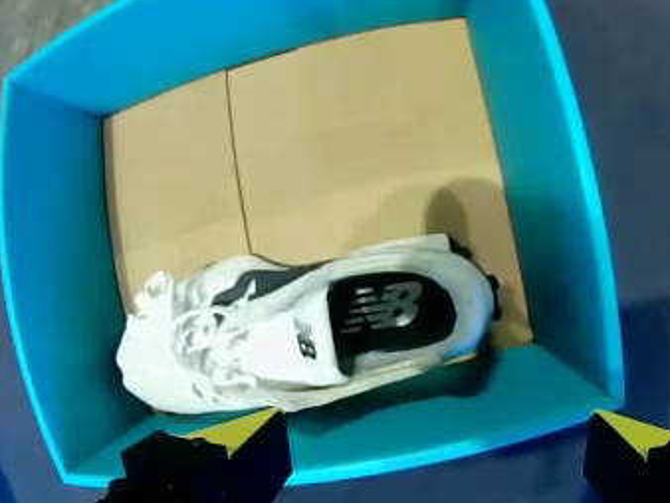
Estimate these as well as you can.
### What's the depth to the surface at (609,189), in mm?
roughly 296 mm

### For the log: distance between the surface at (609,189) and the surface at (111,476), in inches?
roughly 17.6 in

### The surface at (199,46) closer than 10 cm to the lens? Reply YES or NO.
NO

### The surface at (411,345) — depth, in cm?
roughly 26.1 cm

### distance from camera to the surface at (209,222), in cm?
roughly 34.6 cm

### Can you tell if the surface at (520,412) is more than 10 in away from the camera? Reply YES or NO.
NO

